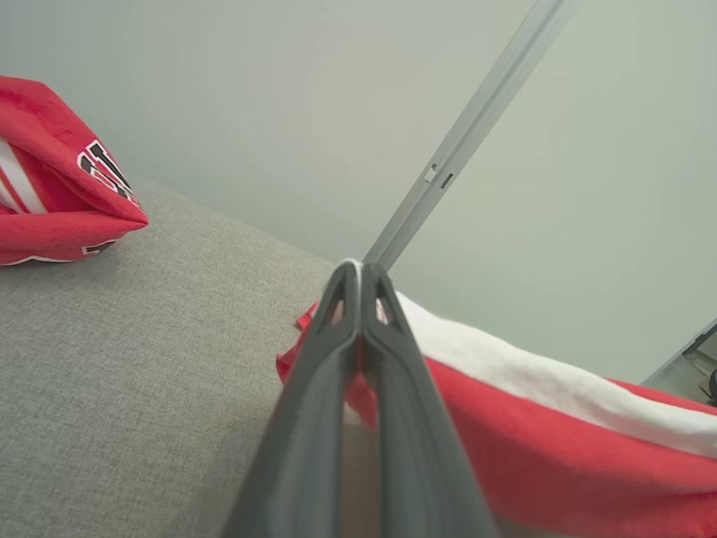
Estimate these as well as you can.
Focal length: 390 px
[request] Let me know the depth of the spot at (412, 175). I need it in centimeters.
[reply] 71.0 centimeters
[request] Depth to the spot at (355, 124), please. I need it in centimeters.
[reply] 64.2 centimeters
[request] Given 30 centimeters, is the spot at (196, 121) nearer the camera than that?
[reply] no
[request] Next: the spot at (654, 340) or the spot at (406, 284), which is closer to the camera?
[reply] the spot at (406, 284)
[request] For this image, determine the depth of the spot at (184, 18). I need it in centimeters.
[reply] 51.9 centimeters
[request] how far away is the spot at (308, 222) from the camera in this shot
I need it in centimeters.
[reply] 72.5 centimeters
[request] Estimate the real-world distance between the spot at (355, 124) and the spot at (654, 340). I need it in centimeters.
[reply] 102.2 centimeters
